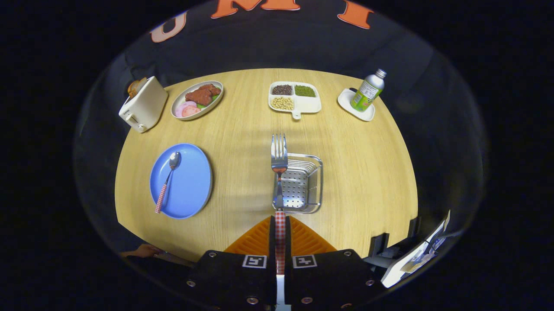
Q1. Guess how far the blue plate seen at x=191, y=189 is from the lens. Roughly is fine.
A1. 0.28m.

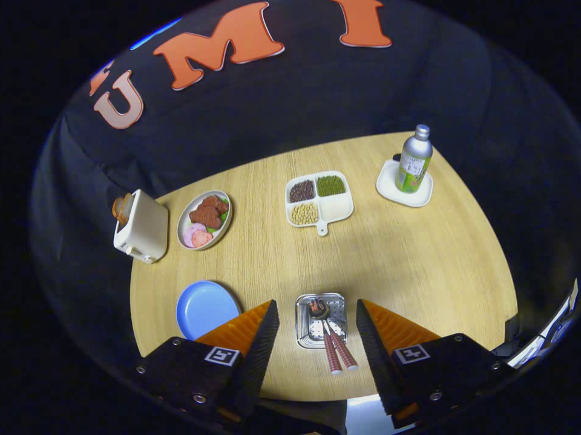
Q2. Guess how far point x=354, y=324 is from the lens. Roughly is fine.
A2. 0.29m.

